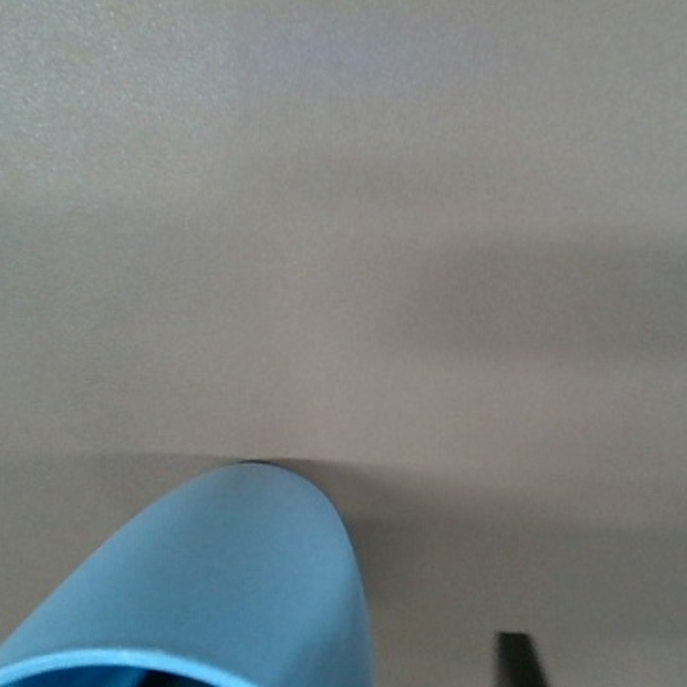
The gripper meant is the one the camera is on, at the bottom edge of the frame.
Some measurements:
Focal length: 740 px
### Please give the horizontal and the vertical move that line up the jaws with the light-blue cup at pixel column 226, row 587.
Move 22 mm left and 30 mm up to align with the light-blue cup at pixel column 226, row 587.

